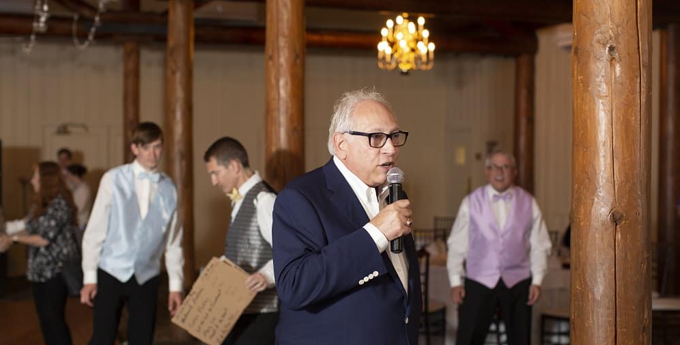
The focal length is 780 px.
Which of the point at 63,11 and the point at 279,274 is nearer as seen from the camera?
the point at 279,274

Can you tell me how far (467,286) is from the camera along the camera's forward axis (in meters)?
5.11

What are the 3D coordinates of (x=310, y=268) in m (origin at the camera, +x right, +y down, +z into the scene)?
(-0.09, 0.29, 2.32)

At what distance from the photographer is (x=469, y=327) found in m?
5.01

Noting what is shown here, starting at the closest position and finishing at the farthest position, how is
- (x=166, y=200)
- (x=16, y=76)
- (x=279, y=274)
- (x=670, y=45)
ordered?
(x=279, y=274) → (x=166, y=200) → (x=670, y=45) → (x=16, y=76)

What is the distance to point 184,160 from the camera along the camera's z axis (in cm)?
817

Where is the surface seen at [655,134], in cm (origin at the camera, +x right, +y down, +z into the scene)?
(438, -53, 1080)

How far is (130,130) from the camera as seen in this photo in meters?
10.4

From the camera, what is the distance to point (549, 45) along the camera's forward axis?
12.1m

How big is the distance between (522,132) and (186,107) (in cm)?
559

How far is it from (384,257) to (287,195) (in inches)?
14.6

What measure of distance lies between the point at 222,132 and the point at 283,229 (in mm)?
10141

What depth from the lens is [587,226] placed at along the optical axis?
2831 mm

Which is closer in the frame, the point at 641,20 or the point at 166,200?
the point at 641,20

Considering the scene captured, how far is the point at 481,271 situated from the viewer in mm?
5019

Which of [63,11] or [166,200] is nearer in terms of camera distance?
[166,200]

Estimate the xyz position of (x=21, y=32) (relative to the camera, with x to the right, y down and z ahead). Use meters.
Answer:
(-4.18, -1.84, 10.23)

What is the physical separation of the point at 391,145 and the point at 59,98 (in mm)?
10415

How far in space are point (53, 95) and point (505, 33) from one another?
22.5 feet

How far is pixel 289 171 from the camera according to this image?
16.3 ft

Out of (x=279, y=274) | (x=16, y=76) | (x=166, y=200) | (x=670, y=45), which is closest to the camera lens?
(x=279, y=274)

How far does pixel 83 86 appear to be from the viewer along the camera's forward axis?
11.9 meters

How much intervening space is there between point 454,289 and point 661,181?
5.14 metres
